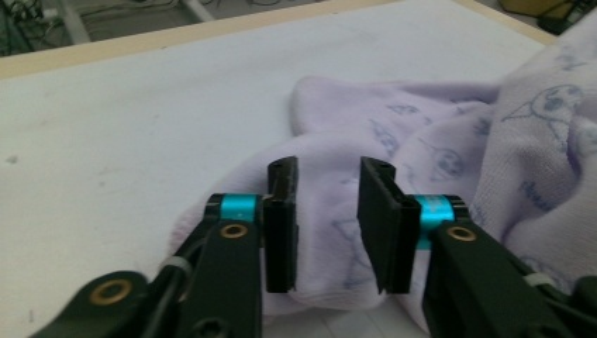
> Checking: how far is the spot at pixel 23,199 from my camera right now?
Around 0.165 m
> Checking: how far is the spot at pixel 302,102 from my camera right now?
Around 0.222 m
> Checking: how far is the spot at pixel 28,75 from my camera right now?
Around 0.235 m
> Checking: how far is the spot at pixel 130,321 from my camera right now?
Around 0.052 m
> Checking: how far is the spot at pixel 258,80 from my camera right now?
Around 0.258 m
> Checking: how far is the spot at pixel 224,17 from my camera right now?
Around 1.704 m
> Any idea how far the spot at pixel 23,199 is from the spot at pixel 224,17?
Around 1.785 m
